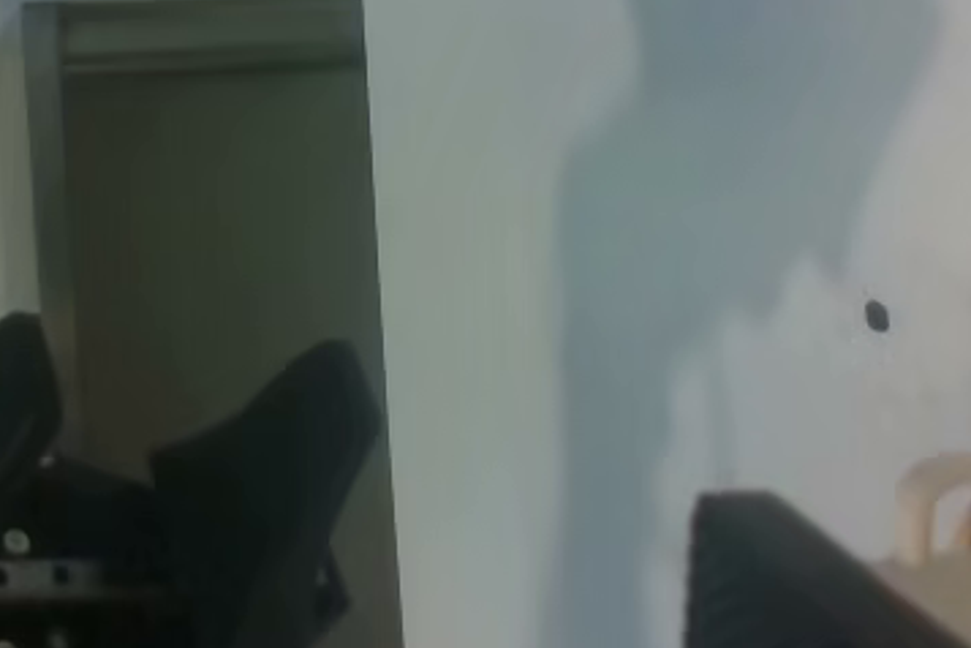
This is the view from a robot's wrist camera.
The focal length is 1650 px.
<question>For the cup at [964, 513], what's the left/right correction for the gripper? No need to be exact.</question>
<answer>About 5 inches right, I think.</answer>
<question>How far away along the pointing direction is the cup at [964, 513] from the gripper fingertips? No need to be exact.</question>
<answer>6 inches forward.</answer>
